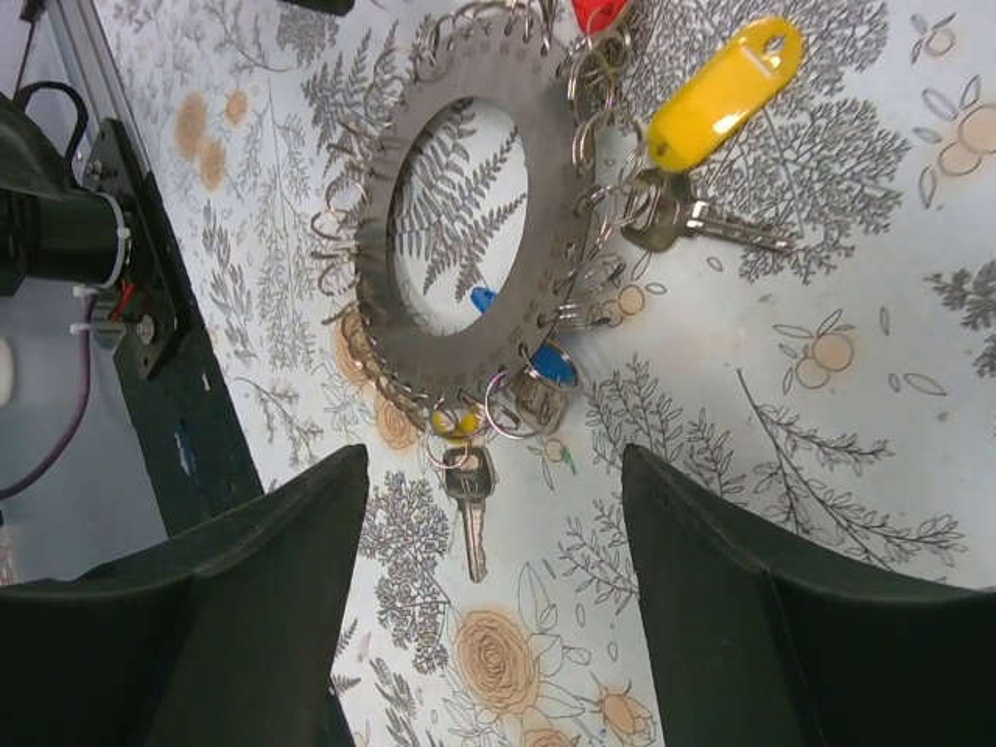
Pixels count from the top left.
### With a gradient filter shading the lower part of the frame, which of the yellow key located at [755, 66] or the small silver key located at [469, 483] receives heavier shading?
The small silver key

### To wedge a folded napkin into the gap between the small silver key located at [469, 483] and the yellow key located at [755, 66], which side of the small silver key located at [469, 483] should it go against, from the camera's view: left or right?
Right

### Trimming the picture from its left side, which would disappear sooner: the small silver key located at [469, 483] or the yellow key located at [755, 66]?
The small silver key

